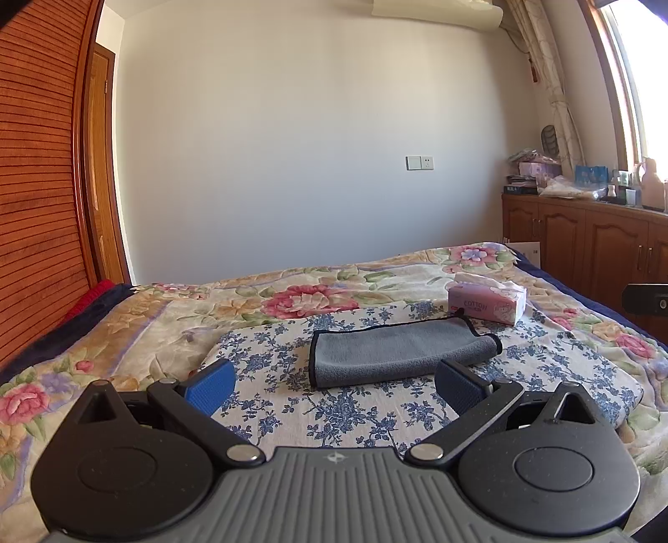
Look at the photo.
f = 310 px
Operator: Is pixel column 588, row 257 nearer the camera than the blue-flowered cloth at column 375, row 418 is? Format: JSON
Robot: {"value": false}
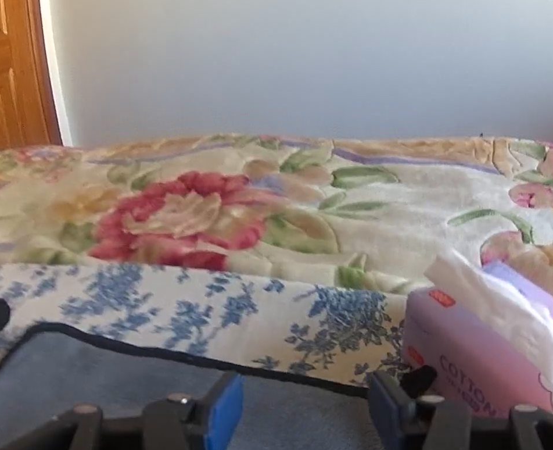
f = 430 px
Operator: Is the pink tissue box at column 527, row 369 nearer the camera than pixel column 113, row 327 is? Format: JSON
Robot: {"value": true}
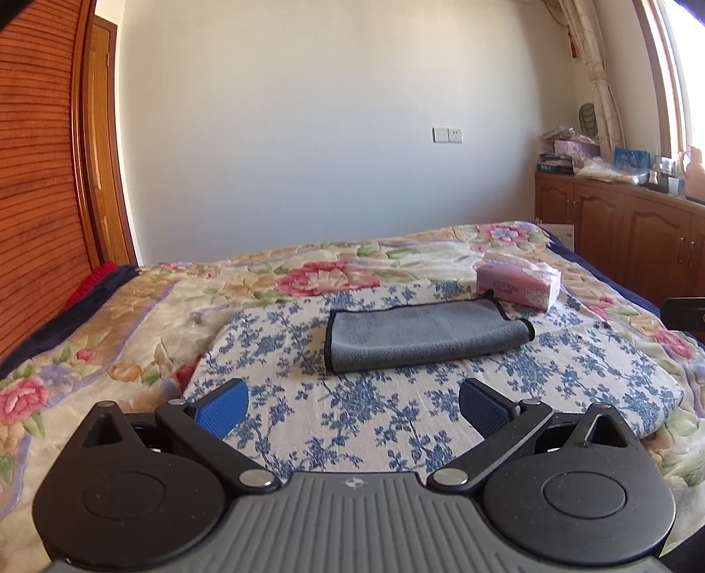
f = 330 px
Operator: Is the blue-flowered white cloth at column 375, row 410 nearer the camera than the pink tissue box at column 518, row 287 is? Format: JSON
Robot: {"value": true}
